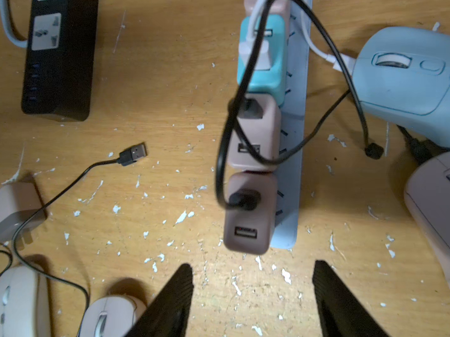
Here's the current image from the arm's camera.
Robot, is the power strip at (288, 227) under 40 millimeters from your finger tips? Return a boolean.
False

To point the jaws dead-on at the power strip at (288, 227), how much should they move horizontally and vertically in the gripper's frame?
28 millimeters to the right, 25 millimeters down

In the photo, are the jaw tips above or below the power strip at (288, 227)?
Below

